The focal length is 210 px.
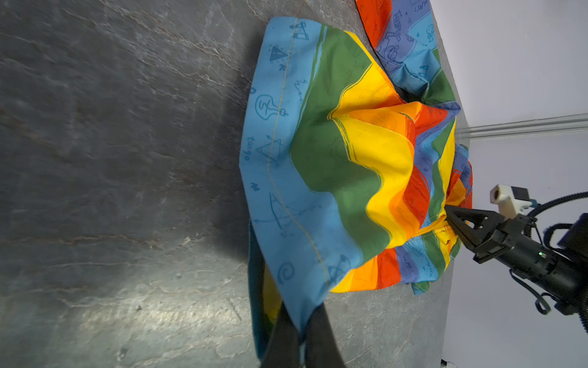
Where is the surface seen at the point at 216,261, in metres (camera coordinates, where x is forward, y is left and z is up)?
(0.153, 0.060, -0.055)

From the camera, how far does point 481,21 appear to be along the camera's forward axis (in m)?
0.466

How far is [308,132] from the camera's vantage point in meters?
0.165

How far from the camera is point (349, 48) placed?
0.185 metres

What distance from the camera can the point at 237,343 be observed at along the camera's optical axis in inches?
6.58

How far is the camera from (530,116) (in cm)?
65.4

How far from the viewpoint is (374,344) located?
321 mm

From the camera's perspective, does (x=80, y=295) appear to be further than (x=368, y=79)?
No

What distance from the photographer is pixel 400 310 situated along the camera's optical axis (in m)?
0.382

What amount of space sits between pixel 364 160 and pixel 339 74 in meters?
0.076

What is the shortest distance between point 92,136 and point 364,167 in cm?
17.1

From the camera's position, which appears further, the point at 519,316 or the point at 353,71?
the point at 519,316

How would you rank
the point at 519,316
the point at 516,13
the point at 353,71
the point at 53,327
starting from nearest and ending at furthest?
the point at 53,327 → the point at 353,71 → the point at 516,13 → the point at 519,316

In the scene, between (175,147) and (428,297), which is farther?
(428,297)

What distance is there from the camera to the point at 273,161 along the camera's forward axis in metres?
0.150

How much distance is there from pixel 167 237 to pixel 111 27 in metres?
0.114

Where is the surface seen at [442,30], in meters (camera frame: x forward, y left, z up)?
(0.503, -0.353, 0.344)

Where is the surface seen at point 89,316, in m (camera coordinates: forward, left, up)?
(0.110, 0.110, -0.067)

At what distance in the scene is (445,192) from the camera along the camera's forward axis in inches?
14.88

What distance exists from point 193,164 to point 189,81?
0.169 feet

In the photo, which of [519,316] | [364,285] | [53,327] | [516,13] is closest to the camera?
[53,327]

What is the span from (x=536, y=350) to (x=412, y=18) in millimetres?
794
